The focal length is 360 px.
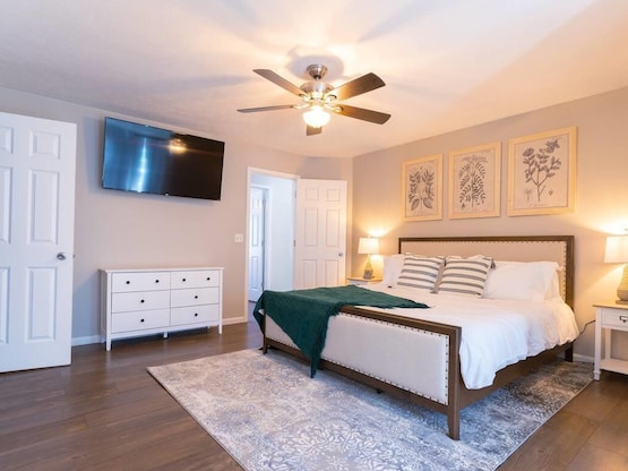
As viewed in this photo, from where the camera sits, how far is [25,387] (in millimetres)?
2764

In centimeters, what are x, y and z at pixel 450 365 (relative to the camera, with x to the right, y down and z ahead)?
(79, 74, 203)

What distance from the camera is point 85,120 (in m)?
3.98

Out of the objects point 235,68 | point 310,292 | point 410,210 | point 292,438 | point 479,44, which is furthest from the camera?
point 410,210

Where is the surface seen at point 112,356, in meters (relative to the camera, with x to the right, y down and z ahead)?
(-1.95, 1.17, 3.56)

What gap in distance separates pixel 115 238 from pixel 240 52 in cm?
263

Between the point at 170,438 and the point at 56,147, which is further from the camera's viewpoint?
the point at 56,147

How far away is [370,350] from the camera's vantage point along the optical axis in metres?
2.52

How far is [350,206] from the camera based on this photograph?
5834mm

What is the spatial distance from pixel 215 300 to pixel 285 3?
132 inches

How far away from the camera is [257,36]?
251 cm

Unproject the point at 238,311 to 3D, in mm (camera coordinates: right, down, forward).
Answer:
(-1058, 1077, 5095)

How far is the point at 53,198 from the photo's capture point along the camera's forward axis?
10.6ft

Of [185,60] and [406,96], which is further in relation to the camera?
[406,96]

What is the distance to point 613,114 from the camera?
323cm

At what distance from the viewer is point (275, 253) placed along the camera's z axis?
685 centimetres

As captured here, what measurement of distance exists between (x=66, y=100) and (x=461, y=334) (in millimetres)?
4324

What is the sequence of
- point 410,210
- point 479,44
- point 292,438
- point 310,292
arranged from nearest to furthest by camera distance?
point 292,438 < point 479,44 < point 310,292 < point 410,210

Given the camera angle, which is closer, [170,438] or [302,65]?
[170,438]

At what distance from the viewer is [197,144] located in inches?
179

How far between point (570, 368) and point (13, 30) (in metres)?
5.17

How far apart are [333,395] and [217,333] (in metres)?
2.30

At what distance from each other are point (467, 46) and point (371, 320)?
2081 mm
